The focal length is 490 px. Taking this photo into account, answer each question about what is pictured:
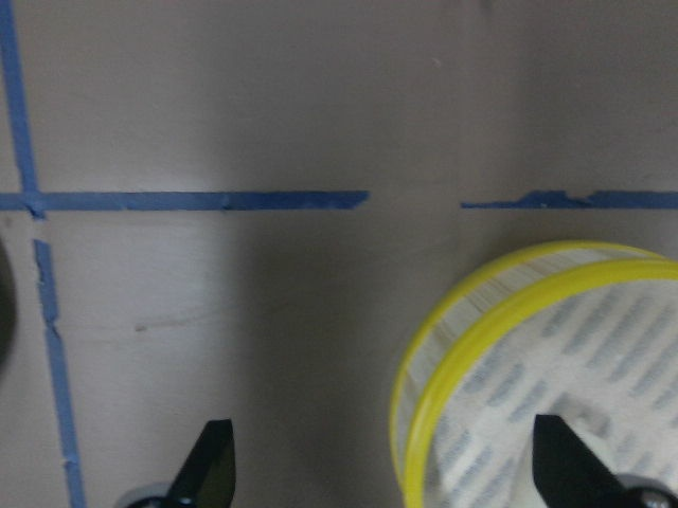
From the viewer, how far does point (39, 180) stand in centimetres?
26.9

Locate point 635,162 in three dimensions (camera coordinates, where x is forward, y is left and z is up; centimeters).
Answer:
(27.6, -16.5, 5.3)

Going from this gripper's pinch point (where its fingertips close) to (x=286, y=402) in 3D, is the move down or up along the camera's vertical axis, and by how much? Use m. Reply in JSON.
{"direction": "down", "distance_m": 0.031}

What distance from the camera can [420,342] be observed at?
28.1 cm

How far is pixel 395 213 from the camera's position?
27.8 cm

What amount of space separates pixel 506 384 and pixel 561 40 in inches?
7.32

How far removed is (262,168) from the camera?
272mm

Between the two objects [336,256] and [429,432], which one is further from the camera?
[336,256]

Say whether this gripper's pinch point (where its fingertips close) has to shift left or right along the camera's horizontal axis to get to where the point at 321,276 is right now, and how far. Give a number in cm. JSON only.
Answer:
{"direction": "left", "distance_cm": 2.4}

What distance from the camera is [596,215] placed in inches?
11.06

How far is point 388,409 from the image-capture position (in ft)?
0.984

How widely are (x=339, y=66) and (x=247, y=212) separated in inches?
3.69

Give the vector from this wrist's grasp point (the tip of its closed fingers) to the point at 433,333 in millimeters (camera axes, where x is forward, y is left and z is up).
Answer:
(109, -38, 15)

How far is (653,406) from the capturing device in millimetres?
258

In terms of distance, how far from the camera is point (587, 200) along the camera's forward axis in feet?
0.916

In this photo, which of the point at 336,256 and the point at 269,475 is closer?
the point at 336,256

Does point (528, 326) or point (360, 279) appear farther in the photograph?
point (360, 279)

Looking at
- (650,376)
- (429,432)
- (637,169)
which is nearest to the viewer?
(429,432)

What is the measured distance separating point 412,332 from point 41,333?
8.53 inches

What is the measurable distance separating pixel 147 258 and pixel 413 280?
153 mm

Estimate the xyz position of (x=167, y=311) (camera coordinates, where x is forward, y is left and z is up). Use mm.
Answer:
(285, 101, -32)

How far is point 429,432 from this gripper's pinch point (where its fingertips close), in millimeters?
85

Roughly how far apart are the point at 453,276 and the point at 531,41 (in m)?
0.134

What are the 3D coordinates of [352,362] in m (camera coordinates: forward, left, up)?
(0.294, -0.006, -0.064)

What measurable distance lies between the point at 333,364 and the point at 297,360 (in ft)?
0.071

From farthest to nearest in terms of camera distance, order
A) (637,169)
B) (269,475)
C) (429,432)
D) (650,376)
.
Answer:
(269,475)
(637,169)
(650,376)
(429,432)

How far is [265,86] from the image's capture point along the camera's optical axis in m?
0.264
